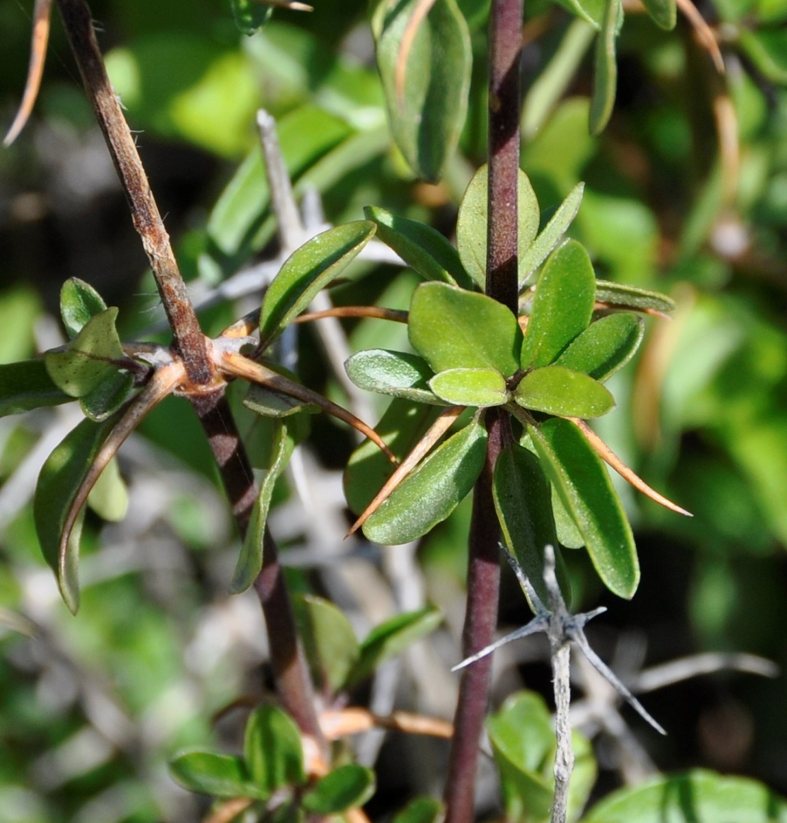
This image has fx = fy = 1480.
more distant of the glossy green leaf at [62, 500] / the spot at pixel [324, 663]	The spot at pixel [324, 663]
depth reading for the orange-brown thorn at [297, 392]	17.5 cm
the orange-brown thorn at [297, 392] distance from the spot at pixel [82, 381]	2.5 cm
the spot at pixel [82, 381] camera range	16.9 cm
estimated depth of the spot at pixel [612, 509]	16.6 cm
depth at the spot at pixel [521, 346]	17.5 cm
